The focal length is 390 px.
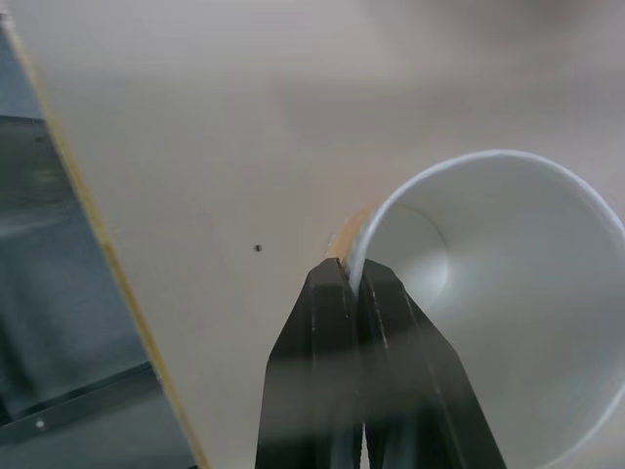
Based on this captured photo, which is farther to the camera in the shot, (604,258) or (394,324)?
(604,258)

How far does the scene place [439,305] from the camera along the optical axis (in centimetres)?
15.1

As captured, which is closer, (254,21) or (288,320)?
(288,320)

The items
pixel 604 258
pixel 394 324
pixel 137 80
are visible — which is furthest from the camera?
pixel 137 80

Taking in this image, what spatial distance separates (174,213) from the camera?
0.16 metres

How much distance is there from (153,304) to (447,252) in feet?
0.41

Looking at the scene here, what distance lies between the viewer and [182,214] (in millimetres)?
162

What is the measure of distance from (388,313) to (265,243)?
4.11 inches

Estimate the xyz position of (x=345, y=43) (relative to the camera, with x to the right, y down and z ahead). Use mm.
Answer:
(16, -81, 163)

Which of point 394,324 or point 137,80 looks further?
point 137,80

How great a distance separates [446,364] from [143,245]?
0.14m

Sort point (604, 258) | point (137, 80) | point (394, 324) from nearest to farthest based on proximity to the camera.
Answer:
point (394, 324)
point (604, 258)
point (137, 80)

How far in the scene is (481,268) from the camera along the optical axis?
0.444 feet

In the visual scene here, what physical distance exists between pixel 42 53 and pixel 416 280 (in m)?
0.17

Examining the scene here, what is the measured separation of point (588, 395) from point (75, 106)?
188 mm

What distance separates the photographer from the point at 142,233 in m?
0.16

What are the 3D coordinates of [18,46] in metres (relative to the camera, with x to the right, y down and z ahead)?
(-0.109, -0.071, 0.144)

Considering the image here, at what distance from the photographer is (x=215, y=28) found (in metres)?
0.15

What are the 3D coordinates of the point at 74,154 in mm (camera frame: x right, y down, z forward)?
(-93, -32, 152)

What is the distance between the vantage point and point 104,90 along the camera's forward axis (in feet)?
0.49

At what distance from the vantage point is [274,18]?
15.8 cm

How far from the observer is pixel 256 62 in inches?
6.26

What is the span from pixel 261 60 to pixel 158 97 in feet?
0.15
